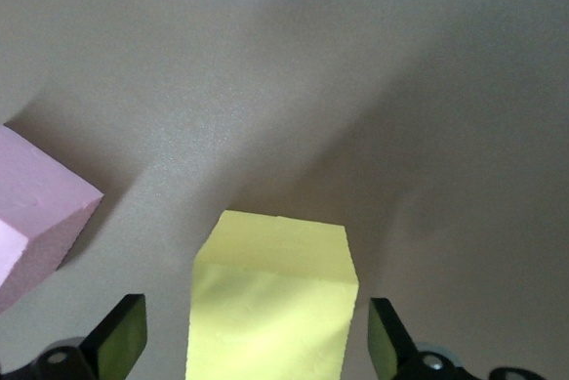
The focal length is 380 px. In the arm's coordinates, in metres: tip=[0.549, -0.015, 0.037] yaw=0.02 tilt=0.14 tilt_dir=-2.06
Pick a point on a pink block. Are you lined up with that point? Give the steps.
Pink block: pixel (29, 206)
Spot straight below the gripper: (257, 317)
Error right in the image ≈ -0.096 m
Error up in the image ≈ 0.051 m
Image right, in the arm's axes = (cos(yaw), sin(yaw)) = (cos(0.02), sin(0.02)) = (1.000, 0.020)
Image up, in the arm's axes = (-sin(yaw), cos(yaw)) = (-0.020, 1.000)
Move = error right × image right + error up × image up = -0.096 × (1.000, 0.020) + 0.051 × (-0.020, 1.000) = (-0.097, 0.049) m
Target = tip + move = (0.549, -0.015) + (-0.097, 0.049) = (0.452, 0.034) m
Distance to move = √((-0.097)² + 0.049²) = 0.109 m
Lined up (within 0.02 m)? 0.109 ≥ 0.02, so no
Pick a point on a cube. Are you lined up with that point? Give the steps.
Cube: pixel (274, 282)
Spot straight below the gripper: (257, 317)
Error right in the image ≈ 0.010 m
Error up in the image ≈ 0.026 m
Image right, in the arm's axes = (cos(yaw), sin(yaw)) = (cos(0.02), sin(0.02)) = (1.000, 0.020)
Image up, in the arm's axes = (-sin(yaw), cos(yaw)) = (-0.020, 1.000)
Move = error right × image right + error up × image up = 0.010 × (1.000, 0.020) + 0.026 × (-0.020, 1.000) = (0.009, 0.026) m
Target = tip + move = (0.549, -0.015) + (0.009, 0.026) = (0.558, 0.011) m
Distance to move = √(0.009² + 0.026²) = 0.028 m
Lined up (within 0.02 m)? 0.028 ≥ 0.02, so no
